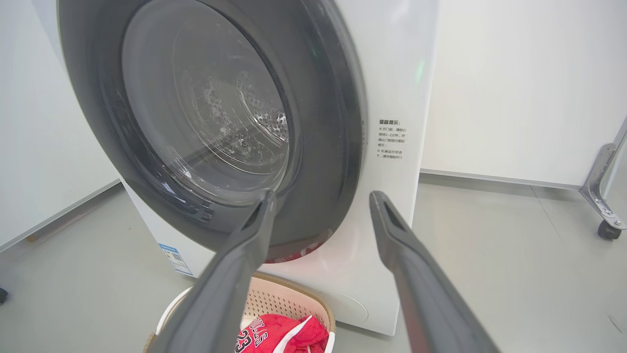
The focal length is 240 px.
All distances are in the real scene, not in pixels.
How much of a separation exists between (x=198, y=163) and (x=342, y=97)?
32.8 cm

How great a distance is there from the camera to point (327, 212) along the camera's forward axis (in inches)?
11.18

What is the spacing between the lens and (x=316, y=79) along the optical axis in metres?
0.222

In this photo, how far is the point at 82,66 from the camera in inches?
13.44

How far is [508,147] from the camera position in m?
0.761

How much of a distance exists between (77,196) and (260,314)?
2.905ft

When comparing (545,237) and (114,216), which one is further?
(114,216)

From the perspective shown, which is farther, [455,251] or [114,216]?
[114,216]

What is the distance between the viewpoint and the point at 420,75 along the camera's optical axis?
0.218m

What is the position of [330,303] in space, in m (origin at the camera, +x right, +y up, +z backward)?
(0.034, -0.247, -0.460)

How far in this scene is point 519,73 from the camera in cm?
65.0

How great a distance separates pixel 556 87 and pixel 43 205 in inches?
64.71

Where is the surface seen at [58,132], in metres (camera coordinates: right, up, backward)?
(-0.869, 0.143, -0.791)

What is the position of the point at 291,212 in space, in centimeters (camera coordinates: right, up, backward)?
(-2.8, -4.9, -31.8)

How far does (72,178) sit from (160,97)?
0.796 metres

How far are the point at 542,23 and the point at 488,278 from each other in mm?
653

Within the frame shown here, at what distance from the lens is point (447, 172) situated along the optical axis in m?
0.873

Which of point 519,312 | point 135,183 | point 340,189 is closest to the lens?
point 340,189

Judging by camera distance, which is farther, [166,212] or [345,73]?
[166,212]

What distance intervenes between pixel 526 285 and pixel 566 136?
0.470 metres

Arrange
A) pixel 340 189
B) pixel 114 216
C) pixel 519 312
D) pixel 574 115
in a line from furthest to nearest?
1. pixel 114 216
2. pixel 574 115
3. pixel 519 312
4. pixel 340 189

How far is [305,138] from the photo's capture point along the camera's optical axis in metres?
0.260

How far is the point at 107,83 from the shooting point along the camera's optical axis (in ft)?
1.182
